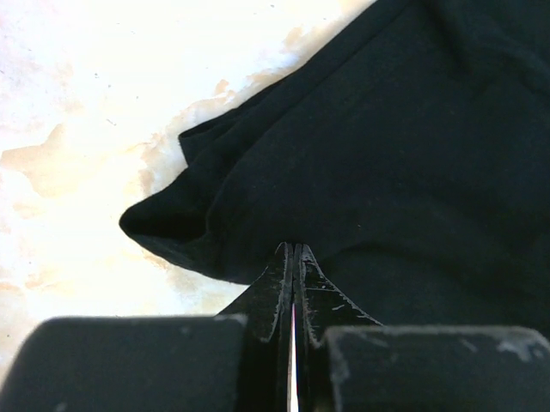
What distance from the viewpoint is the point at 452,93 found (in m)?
0.169

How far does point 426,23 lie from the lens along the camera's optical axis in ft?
0.532

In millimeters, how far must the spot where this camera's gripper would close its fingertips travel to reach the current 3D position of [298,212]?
23

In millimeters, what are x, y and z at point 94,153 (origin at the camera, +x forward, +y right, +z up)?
(164, -78, 23)

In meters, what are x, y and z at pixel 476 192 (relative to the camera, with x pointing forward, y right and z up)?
(0.177, 0.099, 0.007)

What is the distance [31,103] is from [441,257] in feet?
0.646

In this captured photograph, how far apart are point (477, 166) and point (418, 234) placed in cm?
4.4

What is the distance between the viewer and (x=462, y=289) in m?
0.183

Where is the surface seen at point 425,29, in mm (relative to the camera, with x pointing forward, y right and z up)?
(163, 68, 80)

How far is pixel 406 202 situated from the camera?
17.4 centimetres

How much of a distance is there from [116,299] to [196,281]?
1.48 inches

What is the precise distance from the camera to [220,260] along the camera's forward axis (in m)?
0.164

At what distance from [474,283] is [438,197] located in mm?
50

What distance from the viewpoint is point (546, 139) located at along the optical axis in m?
0.173

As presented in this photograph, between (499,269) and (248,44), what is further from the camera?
(499,269)

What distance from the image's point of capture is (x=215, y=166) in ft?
0.518

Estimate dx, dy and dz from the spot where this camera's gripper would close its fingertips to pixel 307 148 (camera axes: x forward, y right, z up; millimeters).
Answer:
(14, 6, 45)

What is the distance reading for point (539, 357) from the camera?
32 millimetres

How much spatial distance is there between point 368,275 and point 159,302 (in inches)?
3.95

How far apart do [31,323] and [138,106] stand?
11.2 centimetres

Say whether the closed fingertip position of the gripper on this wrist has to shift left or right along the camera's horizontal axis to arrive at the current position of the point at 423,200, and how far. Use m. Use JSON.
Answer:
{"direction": "right", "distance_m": 0.064}

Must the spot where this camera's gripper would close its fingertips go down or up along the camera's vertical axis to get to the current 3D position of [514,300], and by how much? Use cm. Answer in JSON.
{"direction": "down", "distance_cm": 3.0}

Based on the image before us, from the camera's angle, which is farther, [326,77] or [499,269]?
[499,269]

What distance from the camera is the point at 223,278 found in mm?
171

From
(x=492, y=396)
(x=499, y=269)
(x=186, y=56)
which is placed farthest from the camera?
(x=499, y=269)

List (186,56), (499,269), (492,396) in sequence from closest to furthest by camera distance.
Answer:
1. (492,396)
2. (186,56)
3. (499,269)

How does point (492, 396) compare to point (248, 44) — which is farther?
point (248, 44)
